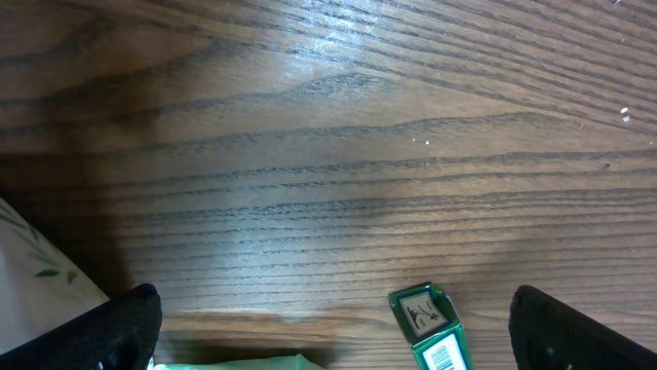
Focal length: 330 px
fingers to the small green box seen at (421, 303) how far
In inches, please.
3.8 inches
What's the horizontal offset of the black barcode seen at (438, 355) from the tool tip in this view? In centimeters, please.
Right by 5.4 centimeters
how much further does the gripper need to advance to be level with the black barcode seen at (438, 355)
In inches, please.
1.5 inches
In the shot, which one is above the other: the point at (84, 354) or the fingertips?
The fingertips
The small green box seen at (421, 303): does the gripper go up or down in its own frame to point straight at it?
Down
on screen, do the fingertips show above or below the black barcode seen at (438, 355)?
Above
